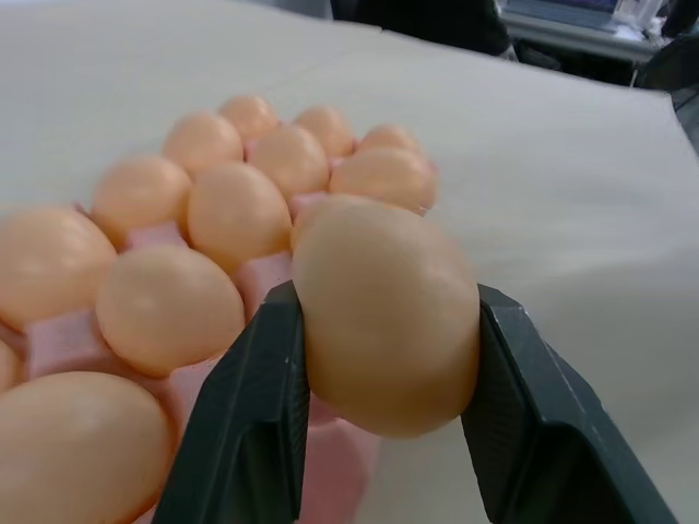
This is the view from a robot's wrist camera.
Input: Estimate how far from the lens point [371, 380] is. Roughly is fine. Write numbers in words.
Output: seventy-three millimetres
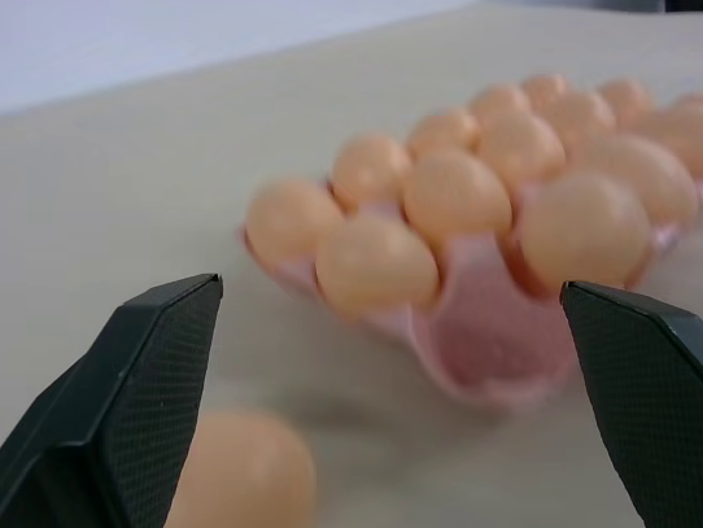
Input: Estimate how far from the lens point [199, 387] is. Roughly is fine. Write numbers in words.
Output: eighty-nine millimetres
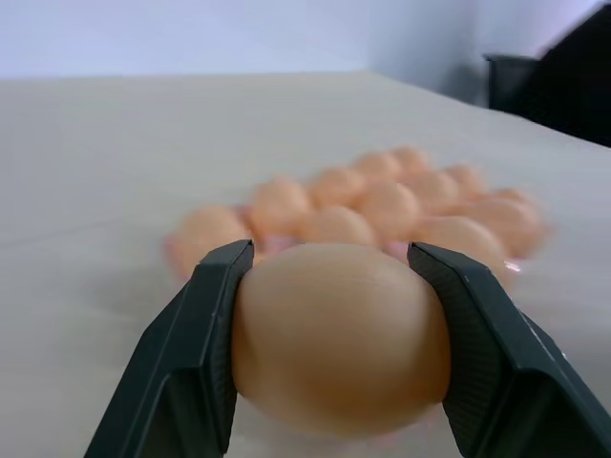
Input: Estimate how far from the lens point [437, 390] is. Roughly is fine. Write numbers in words.
Output: seventy millimetres
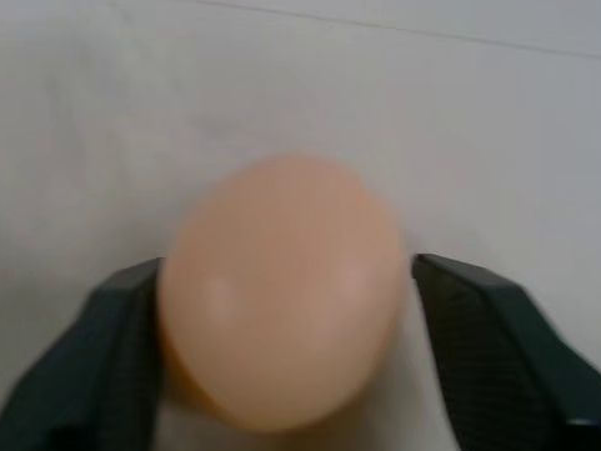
Input: Estimate how far from the lens point [286, 234] is. Roughly is fine. Write numbers in words.
Output: seventy-seven millimetres
